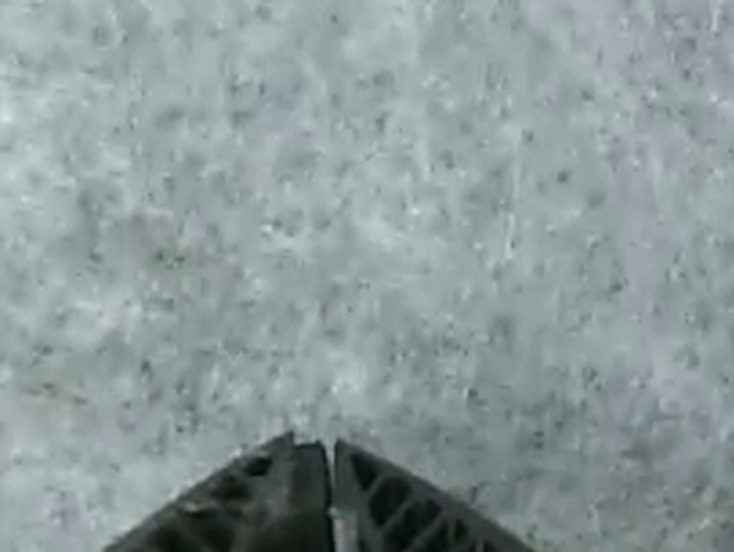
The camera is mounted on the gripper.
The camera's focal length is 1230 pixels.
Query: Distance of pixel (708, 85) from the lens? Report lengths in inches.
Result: 5.8 in
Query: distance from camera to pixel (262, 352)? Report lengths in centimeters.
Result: 13.9 cm
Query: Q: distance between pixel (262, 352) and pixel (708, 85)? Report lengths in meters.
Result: 0.062 m
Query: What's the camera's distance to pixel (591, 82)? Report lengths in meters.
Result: 0.146 m
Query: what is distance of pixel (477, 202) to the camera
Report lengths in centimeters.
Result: 14.4 cm
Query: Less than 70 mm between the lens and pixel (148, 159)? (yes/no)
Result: No
